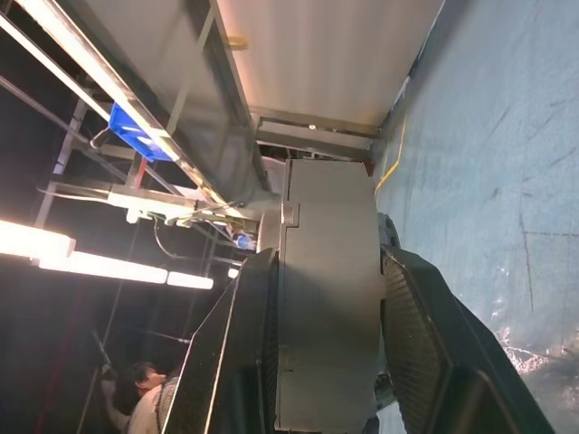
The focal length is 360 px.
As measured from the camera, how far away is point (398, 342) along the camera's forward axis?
7.7 cm

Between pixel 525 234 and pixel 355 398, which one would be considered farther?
pixel 525 234

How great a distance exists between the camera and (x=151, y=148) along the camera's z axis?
73.0 cm

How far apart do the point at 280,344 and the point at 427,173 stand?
1.409ft

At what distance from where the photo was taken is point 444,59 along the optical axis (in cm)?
48.2

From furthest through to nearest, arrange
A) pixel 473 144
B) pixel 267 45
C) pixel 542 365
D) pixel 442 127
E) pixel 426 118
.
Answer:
pixel 267 45
pixel 426 118
pixel 442 127
pixel 473 144
pixel 542 365

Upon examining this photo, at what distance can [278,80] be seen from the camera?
34.95 inches

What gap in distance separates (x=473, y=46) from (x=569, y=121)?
0.740ft

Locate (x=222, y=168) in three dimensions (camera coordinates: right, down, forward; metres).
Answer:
(-0.160, -0.129, 0.926)

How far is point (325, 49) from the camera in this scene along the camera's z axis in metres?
0.772

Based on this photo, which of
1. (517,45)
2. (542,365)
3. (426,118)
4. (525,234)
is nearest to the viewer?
(542,365)

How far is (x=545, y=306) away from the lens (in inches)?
7.40

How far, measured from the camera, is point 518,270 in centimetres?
21.7

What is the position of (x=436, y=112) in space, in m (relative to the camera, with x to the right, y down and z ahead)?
(0.203, -0.142, 0.473)

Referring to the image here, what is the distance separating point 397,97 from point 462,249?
0.617 m

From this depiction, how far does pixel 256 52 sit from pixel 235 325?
2.822 ft

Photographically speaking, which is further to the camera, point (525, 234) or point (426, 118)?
point (426, 118)

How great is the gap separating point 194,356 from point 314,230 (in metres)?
0.044

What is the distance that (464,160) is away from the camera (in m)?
0.342

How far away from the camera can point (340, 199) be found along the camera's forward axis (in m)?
0.101

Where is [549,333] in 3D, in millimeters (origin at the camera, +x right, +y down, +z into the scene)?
(136, 59, 182)

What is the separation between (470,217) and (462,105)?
14.3 cm

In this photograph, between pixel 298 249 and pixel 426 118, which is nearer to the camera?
pixel 298 249
